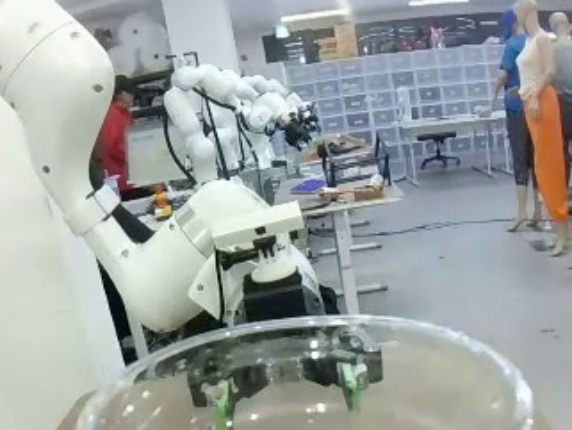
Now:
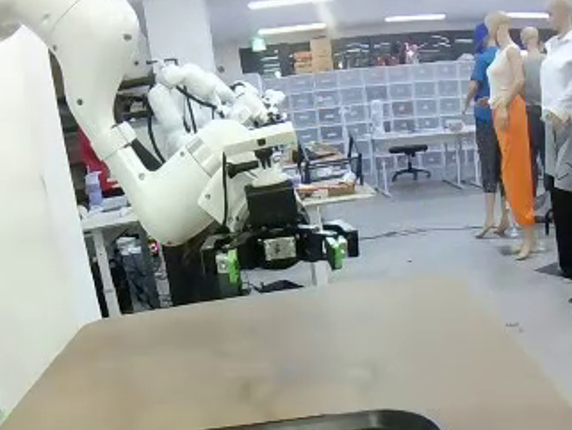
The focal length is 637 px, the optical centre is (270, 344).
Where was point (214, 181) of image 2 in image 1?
[207, 270]
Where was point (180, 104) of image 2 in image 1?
[198, 106]
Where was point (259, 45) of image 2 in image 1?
[282, 32]
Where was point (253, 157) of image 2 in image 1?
[252, 247]
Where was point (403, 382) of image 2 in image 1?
out of view
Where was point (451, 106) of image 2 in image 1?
[479, 90]
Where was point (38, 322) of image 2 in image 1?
[48, 351]
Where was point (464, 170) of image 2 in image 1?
[493, 156]
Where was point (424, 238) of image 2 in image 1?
[455, 232]
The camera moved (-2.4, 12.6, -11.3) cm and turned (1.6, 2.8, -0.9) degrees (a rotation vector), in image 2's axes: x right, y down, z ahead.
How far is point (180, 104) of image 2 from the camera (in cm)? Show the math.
Match in image 1: (198, 106)
Lens distortion: too large to triangulate
Depth by eye ≈ 283.4 cm
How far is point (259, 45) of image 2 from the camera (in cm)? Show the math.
Match in image 1: (282, 32)
Lens distortion: too large to triangulate
Depth by eye ≈ 522.1 cm
